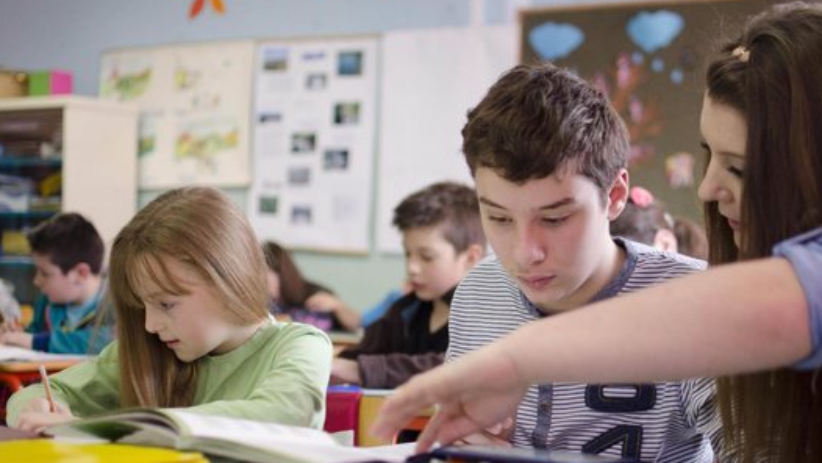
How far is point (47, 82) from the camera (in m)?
6.34
